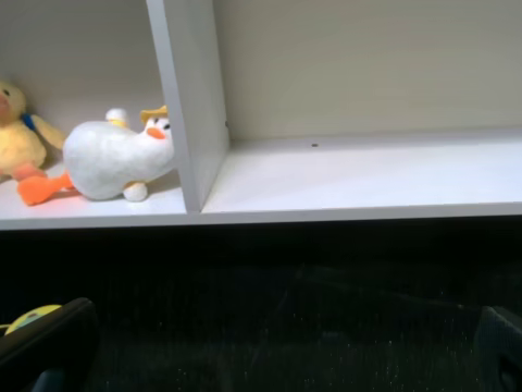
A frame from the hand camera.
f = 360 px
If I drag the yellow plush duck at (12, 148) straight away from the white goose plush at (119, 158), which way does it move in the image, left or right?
left
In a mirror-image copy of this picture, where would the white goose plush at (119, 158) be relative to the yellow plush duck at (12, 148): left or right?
left
